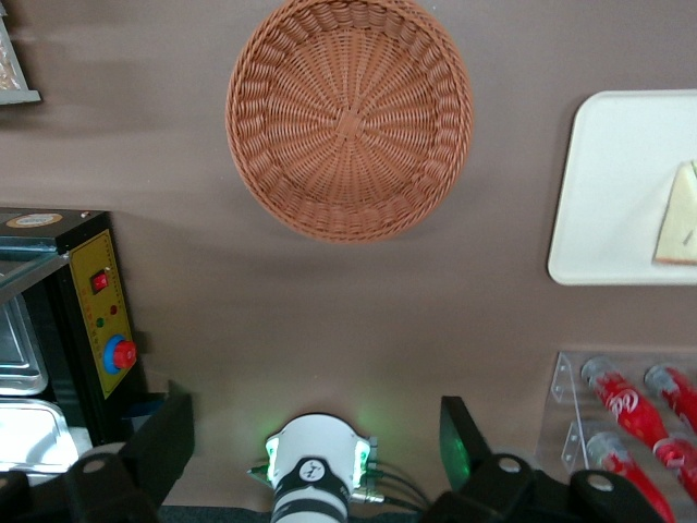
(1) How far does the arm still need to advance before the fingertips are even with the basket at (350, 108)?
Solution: ~40.7 cm.
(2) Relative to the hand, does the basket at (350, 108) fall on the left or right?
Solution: Right.
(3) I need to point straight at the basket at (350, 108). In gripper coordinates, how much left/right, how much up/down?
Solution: 1.3 cm to the right, 18.9 cm up.
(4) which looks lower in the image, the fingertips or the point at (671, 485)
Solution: The point at (671, 485).
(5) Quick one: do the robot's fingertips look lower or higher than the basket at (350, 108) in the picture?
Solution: Lower.
